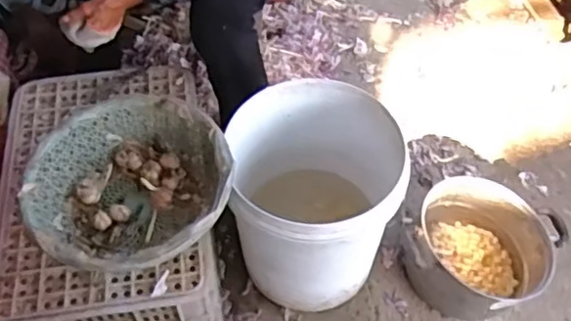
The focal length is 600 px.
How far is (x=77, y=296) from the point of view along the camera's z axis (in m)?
1.03

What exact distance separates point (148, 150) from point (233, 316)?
0.42 meters

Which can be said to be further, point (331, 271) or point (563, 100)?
point (563, 100)

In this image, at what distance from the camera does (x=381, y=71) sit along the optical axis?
76.72 inches

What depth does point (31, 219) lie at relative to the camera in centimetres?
98.3

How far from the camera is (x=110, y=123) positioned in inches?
45.87

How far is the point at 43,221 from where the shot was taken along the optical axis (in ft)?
3.32

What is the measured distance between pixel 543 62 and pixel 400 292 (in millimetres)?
1297

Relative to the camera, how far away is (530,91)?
208.4cm

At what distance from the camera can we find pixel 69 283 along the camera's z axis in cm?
105.4

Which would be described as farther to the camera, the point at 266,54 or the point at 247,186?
the point at 266,54

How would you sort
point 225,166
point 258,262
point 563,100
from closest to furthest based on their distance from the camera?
point 225,166 → point 258,262 → point 563,100

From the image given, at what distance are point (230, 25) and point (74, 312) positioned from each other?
631 millimetres

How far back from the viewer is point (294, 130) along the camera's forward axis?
1247 mm

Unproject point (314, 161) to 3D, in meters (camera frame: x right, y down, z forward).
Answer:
(0.061, 0.003, 1.288)

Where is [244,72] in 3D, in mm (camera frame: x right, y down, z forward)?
(-87, -189, 1304)

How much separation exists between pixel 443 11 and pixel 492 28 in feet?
0.67

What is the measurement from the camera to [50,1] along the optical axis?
1.83 meters

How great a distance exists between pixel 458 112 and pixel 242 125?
990mm

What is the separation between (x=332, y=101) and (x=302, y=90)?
0.216 feet

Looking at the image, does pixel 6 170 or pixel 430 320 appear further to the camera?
pixel 430 320

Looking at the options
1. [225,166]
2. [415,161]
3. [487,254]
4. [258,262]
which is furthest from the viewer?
[415,161]

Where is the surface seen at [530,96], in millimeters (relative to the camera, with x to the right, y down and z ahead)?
(835, -218, 2062)
